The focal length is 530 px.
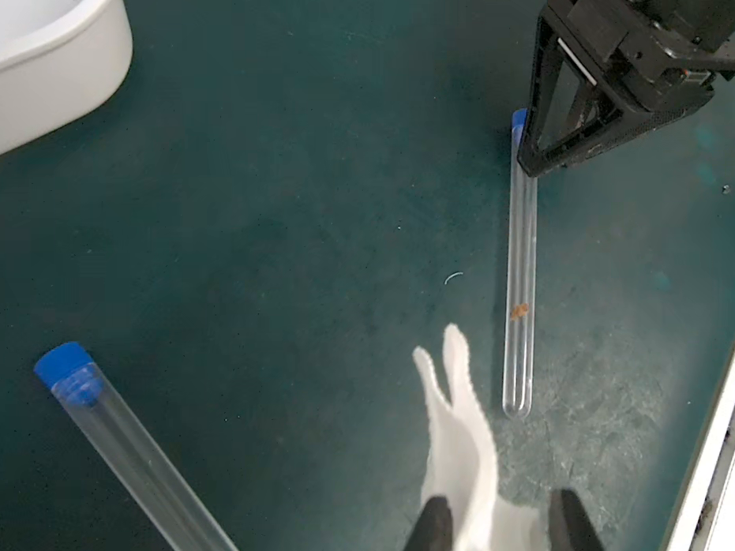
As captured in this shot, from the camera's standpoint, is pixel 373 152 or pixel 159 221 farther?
pixel 373 152

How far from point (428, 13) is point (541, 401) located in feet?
0.733

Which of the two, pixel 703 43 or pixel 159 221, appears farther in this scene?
pixel 159 221

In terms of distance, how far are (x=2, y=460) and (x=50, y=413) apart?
0.019 m

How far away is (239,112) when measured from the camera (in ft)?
0.939

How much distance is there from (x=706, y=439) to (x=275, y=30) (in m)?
0.312

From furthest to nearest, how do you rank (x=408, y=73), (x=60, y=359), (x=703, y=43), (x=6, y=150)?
(x=408, y=73), (x=6, y=150), (x=60, y=359), (x=703, y=43)

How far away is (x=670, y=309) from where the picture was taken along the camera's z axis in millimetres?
276

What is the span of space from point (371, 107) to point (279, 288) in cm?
10.5

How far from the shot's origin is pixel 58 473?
0.236m

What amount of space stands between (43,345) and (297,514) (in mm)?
117

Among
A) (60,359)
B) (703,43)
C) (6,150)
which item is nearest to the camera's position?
(703,43)

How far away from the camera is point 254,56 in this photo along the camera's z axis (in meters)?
0.296

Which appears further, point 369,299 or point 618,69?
point 369,299

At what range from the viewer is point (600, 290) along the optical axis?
0.275 m

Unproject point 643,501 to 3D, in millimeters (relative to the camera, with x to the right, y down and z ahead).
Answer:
(135, 105, 246)

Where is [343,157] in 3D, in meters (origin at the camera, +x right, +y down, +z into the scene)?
(-0.010, -0.058, 0.284)

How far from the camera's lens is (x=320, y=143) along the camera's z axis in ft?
0.937

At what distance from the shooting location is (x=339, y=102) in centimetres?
29.4

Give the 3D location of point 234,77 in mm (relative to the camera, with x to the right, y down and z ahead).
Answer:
(-64, -96, 291)

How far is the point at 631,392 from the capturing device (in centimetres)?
26.1

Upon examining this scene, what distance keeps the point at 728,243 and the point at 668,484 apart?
14.6 centimetres

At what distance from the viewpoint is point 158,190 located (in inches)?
10.65
